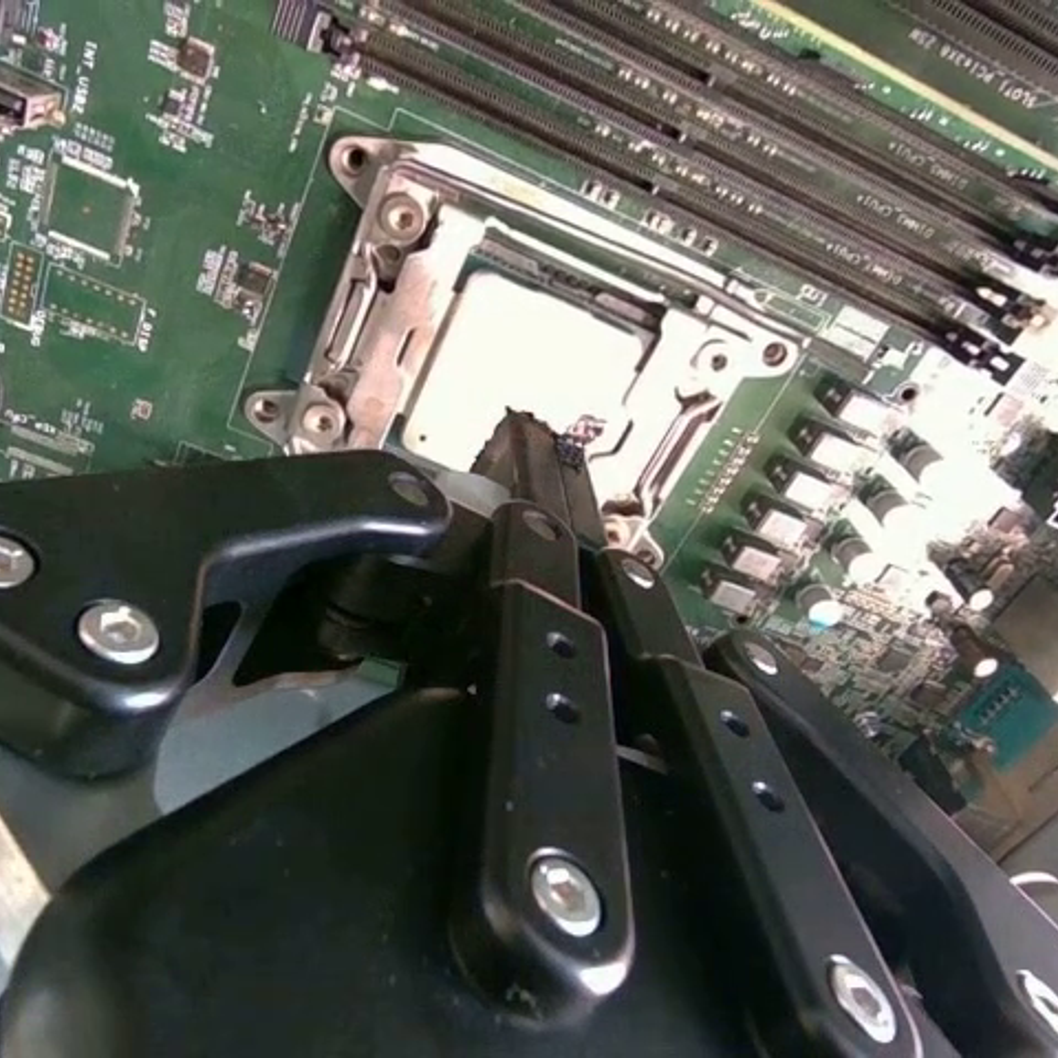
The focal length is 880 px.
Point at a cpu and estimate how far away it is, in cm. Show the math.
Location: (512, 353)
Edge pixels: (432, 351), (617, 433)
Apparent size = √((617 − 432)² + (433 − 351)²) = 202 px
Physical size ≈ 4.3 cm
Depth = focal length × physical size ÷ apparent size = 880 × 4.3 ÷ 202 = 18.7 cm
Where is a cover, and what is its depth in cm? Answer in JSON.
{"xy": [386, 287], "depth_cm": 17.4}
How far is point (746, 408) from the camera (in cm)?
19.0
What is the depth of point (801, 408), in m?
0.190
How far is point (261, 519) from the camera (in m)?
0.094
